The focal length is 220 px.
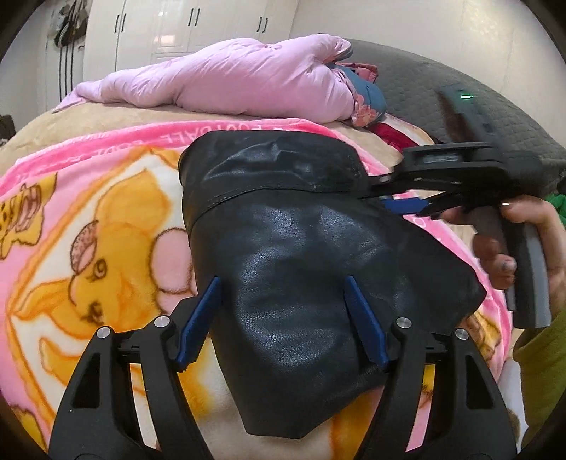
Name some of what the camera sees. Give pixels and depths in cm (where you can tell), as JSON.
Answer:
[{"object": "dark headboard", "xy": [495, 116]}, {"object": "pink quilted jacket", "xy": [230, 81], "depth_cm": 54.9}, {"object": "black leather garment", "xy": [300, 254], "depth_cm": 12.9}, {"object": "pink cartoon blanket", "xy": [88, 247]}]

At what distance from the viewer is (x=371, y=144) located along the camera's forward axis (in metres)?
0.761

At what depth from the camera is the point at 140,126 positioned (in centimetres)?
41.9

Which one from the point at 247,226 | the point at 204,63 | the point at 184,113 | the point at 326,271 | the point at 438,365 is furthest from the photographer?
the point at 184,113

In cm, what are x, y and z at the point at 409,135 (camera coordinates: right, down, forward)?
(58.7, -41.6, 82.5)

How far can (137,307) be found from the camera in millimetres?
161

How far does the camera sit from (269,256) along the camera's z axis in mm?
127

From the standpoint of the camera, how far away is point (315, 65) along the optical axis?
0.620 meters

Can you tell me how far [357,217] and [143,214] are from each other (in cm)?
25.1

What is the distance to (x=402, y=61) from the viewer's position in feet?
3.071

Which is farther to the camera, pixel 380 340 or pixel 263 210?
pixel 263 210

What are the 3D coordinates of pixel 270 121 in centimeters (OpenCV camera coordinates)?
(-3.5, -29.8, 57.3)

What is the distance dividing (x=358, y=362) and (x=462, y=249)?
42.9 centimetres

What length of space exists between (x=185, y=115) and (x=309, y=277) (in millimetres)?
696

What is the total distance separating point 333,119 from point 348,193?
0.794 metres

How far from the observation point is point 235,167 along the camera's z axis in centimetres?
18.9

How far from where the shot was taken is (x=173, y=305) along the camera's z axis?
17.5cm

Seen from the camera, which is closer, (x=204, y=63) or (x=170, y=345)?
(x=170, y=345)
